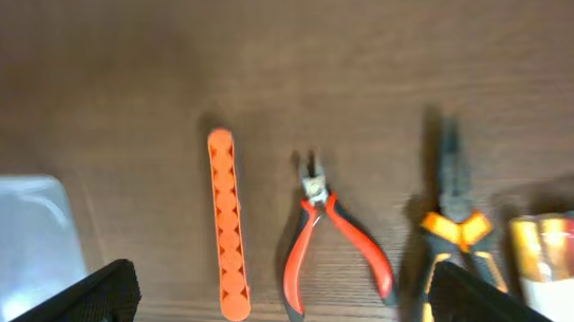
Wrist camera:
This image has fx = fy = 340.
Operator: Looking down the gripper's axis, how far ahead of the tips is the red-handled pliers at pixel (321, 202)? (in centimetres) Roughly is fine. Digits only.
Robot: 12
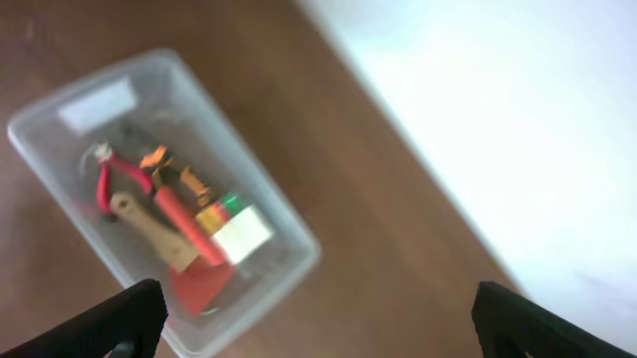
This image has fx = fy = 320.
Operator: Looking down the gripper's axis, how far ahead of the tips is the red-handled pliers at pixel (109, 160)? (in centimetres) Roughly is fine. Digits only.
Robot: 33
